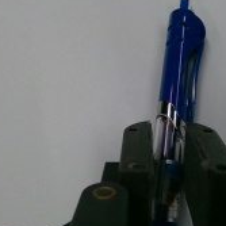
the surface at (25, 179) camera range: 11.7 centimetres
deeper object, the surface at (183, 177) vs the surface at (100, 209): the surface at (183, 177)
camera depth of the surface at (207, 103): 11.8 centimetres
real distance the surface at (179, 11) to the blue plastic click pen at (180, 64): 2.5 centimetres
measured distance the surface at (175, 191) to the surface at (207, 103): 4.8 centimetres
